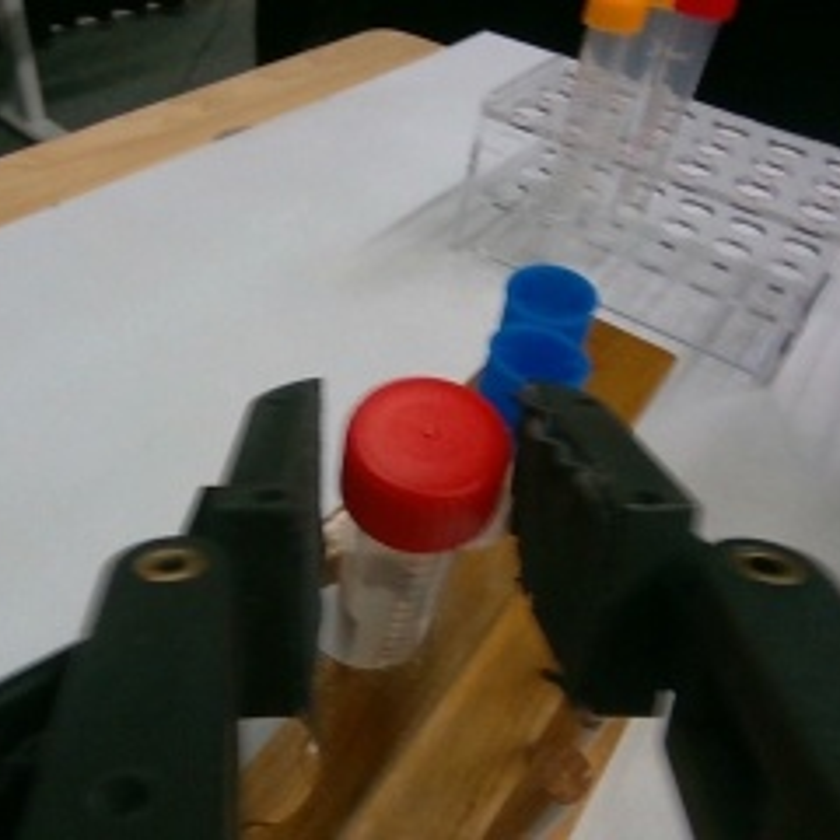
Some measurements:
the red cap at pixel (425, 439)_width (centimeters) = 1.7
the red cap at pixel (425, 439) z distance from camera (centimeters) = 8.5
